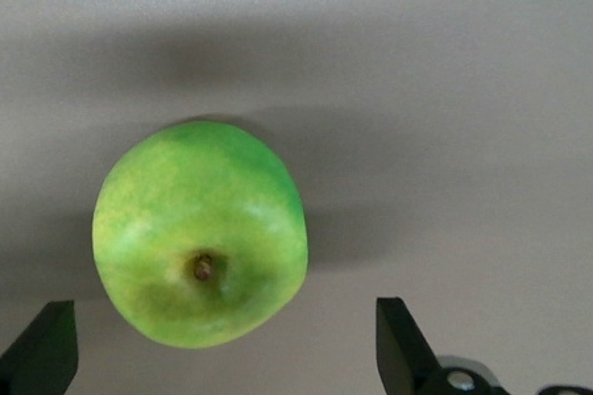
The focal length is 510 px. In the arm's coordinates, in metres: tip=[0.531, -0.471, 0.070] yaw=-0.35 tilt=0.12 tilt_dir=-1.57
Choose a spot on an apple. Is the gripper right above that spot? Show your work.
Apple: at (200, 250)
Going straight down, the gripper lands at: (226, 288)
Gap right in the picture ~ -0.008 m
Gap up in the picture ~ 0.014 m
Picture right, in the arm's axes = (cos(yaw), sin(yaw)) = (cos(-0.35), sin(-0.35)) = (0.939, -0.343)
Picture up, in the arm's axes = (-sin(yaw), cos(yaw)) = (0.343, 0.939)
Move = gap right * picture right + gap up * picture up = -0.008 * (0.939, -0.343) + 0.014 * (0.343, 0.939) = (-0.003, 0.016) m
New position = tip + move = (0.531, -0.471) + (-0.003, 0.016) = (0.528, -0.455) m
Length of the move = sqrt((-0.003)**2 + 0.016**2) = 0.016 m
Lined up (within 0.02 m)? 0.016 < 0.02, so yes
